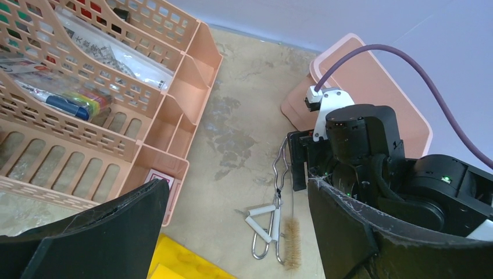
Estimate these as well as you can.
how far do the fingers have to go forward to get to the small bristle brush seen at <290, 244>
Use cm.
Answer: approximately 8.3 centimetres
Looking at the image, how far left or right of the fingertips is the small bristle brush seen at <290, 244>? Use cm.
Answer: right 8.1 centimetres
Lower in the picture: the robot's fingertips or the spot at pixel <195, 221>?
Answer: the spot at pixel <195, 221>
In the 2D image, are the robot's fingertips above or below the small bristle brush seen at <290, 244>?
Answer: above
